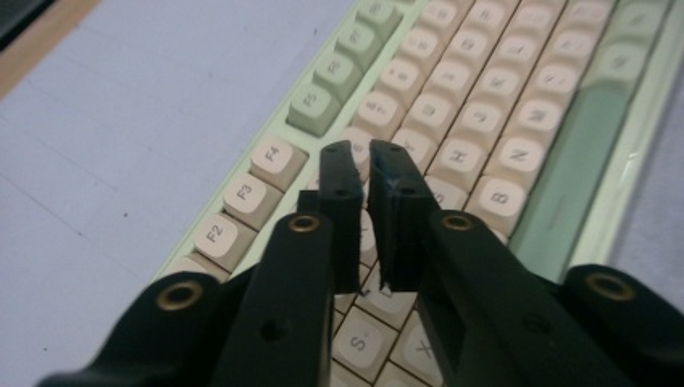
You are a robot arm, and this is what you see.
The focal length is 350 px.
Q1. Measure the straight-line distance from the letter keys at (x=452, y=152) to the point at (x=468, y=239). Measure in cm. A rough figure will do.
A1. approximately 7cm

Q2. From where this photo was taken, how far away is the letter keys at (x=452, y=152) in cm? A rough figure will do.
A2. approximately 13cm

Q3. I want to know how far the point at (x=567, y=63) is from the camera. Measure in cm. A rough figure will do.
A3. approximately 14cm

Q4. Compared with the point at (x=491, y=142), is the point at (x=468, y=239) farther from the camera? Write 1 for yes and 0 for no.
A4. 0

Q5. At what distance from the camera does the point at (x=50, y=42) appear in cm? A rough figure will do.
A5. approximately 29cm

